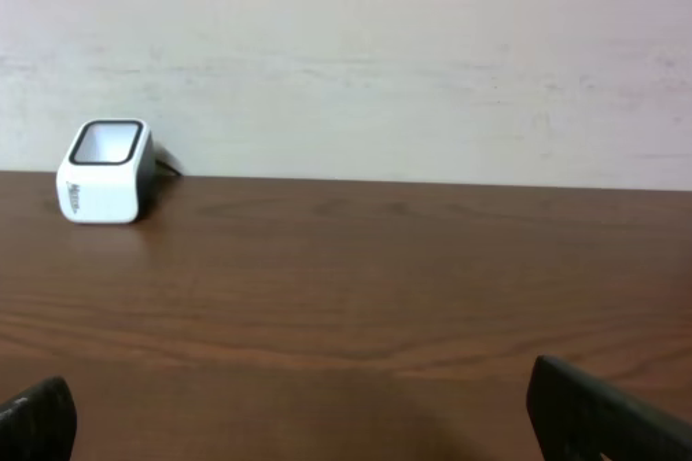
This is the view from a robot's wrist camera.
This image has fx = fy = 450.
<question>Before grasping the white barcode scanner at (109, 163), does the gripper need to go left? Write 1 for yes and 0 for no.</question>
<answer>1</answer>
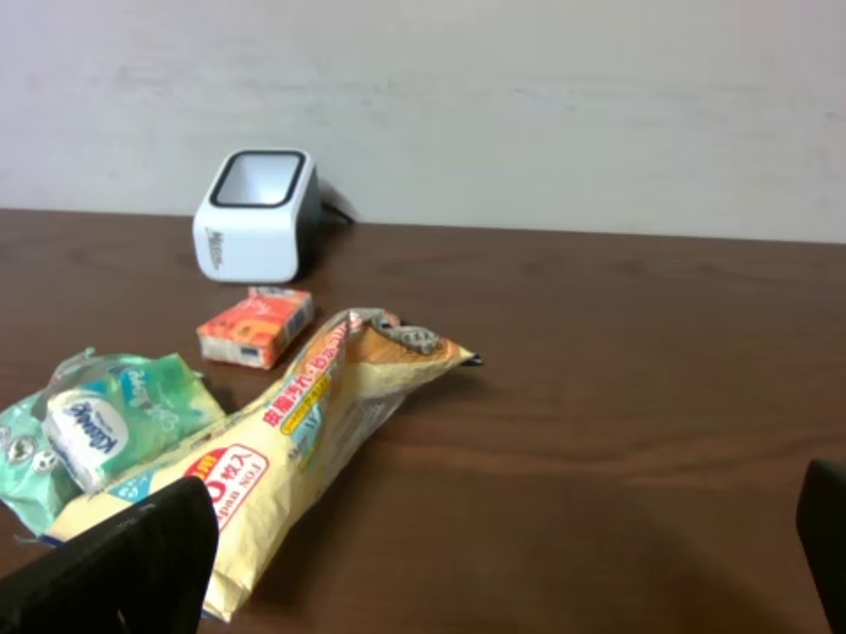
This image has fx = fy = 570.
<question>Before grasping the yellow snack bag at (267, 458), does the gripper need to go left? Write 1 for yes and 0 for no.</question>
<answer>1</answer>
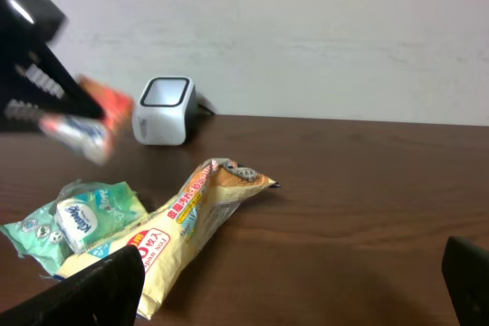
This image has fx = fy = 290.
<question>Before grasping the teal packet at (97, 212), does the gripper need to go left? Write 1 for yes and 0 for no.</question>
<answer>1</answer>
